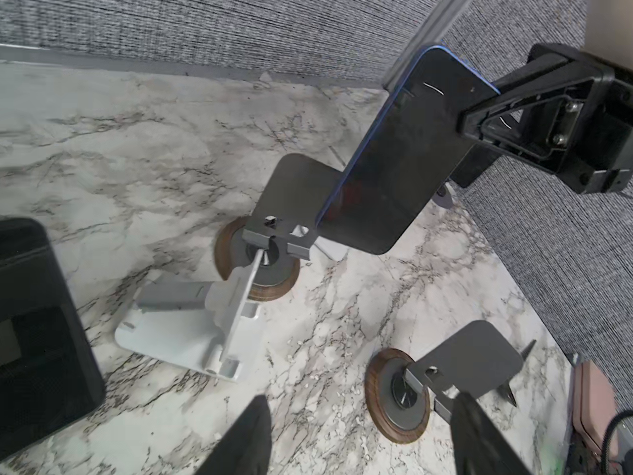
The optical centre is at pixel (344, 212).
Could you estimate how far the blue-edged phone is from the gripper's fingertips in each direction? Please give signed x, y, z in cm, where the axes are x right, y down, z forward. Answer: (3.7, -9.7, 14.0)
